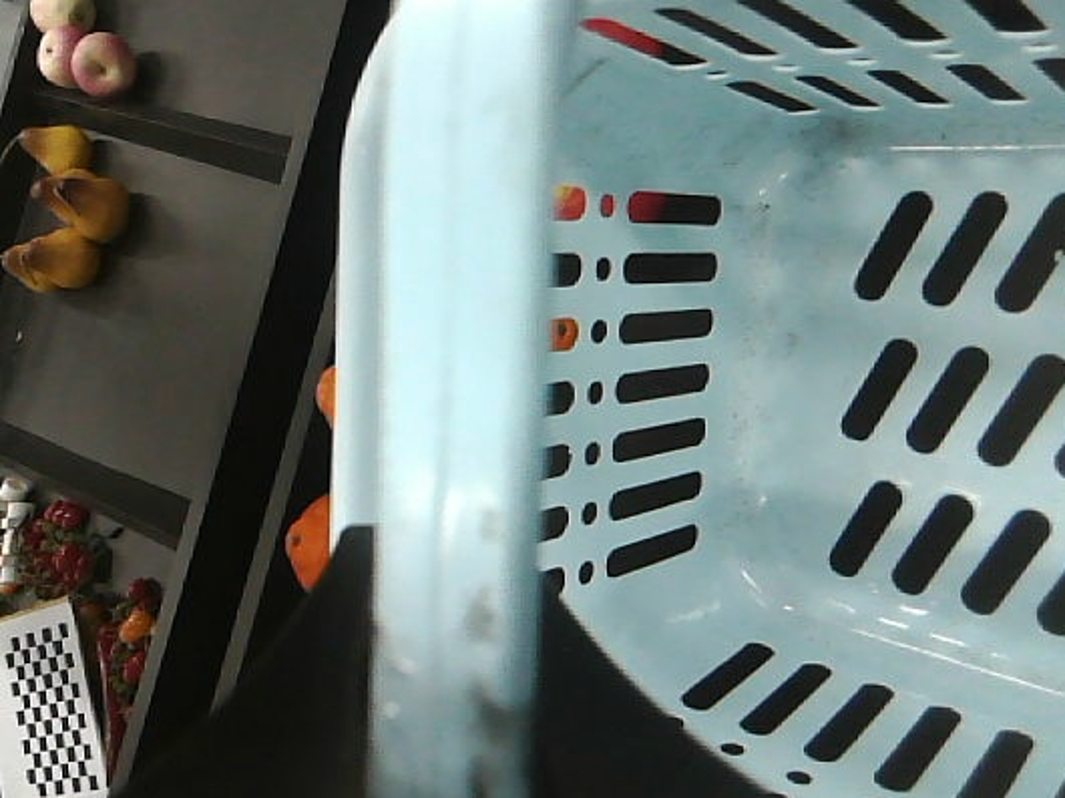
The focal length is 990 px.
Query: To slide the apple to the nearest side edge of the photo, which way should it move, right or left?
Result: left
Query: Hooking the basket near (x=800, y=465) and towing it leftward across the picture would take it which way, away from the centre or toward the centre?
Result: toward the centre
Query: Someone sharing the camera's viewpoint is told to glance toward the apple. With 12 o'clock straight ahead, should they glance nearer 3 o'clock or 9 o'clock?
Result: 9 o'clock
